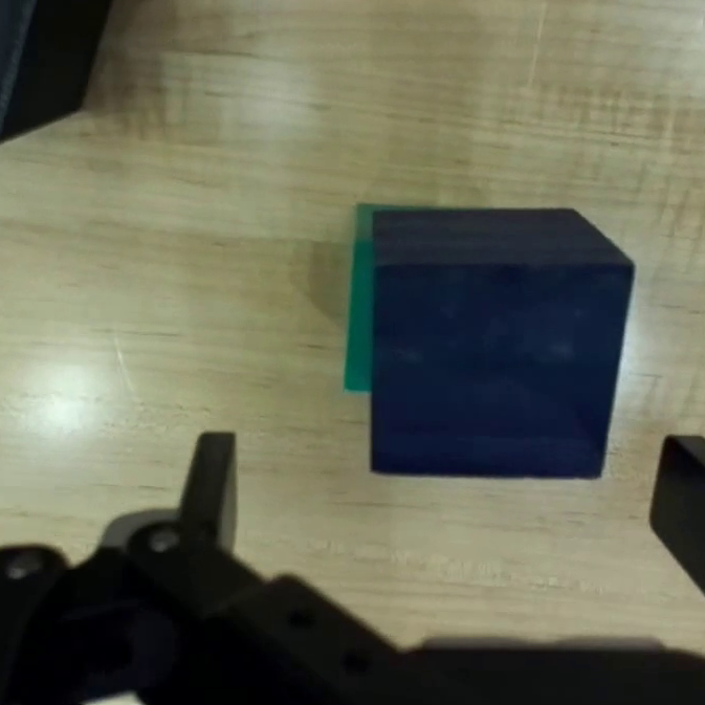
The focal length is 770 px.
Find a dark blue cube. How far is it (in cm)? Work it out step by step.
Location: (503, 281)
Edge pixels: (374, 341), (621, 344)
Apparent size = √((621 - 374)² + (344 - 341)²) = 247 px
Physical size ≈ 4.9 cm
Depth = focal length × physical size / apparent size = 770 × 4.9 / 247 = 15.3 cm
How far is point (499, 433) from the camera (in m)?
0.163
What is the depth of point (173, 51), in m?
0.223
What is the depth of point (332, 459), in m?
0.279
